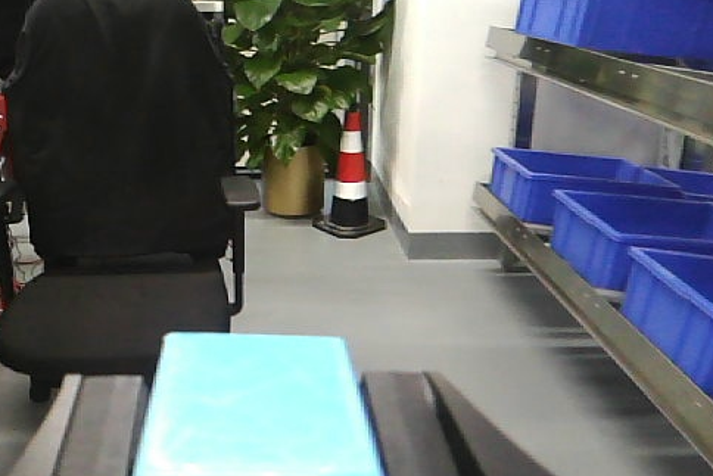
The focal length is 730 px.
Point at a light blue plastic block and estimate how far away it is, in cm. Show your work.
Pixel: (260, 473)
Edges: (134, 470), (380, 470)
Size in pixels = 380 - 134 = 246 px
True size ≈ 2.8 cm
Depth = focal length * true size / size in pixels = 730 * 2.8 / 246 = 8.3 cm
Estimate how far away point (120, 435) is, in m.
0.092
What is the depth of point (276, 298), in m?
2.409
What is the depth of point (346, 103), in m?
2.785
